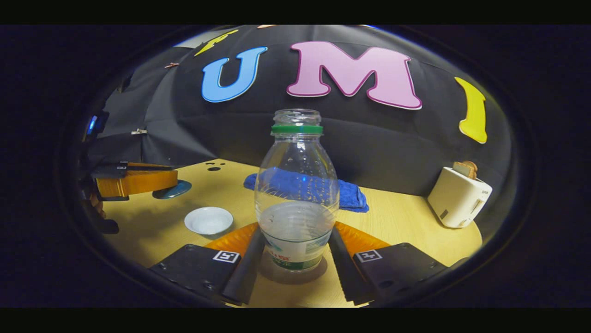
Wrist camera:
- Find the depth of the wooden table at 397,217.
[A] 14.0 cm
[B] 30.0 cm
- [B] 30.0 cm
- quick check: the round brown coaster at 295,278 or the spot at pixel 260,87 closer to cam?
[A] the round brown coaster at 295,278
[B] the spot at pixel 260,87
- [A] the round brown coaster at 295,278
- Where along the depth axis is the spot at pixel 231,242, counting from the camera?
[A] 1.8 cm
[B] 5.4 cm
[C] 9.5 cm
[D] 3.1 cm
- [C] 9.5 cm
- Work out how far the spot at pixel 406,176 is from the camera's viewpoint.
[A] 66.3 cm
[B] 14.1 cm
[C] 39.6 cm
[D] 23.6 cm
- [C] 39.6 cm
